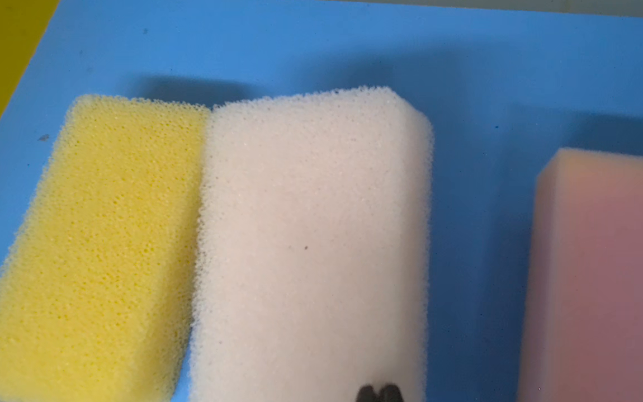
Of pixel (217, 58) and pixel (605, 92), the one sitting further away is pixel (217, 58).
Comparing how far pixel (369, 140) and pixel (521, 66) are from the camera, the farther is pixel (521, 66).
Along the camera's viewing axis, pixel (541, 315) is 11 cm out.
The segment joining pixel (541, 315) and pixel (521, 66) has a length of 10 cm.
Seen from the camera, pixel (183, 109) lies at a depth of 17 cm.
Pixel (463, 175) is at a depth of 15 cm.
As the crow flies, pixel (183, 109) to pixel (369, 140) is 9 cm.
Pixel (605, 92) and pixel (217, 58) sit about 19 cm from each other.
